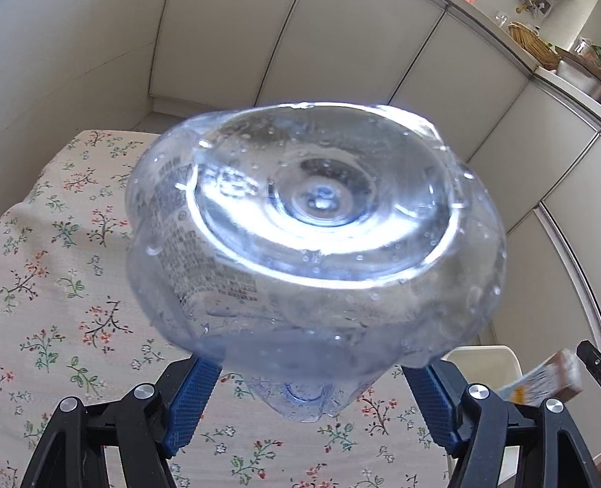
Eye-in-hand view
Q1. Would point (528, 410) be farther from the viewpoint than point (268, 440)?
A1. no

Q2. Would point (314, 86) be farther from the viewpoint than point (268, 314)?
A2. yes

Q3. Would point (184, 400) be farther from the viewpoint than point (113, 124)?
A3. no

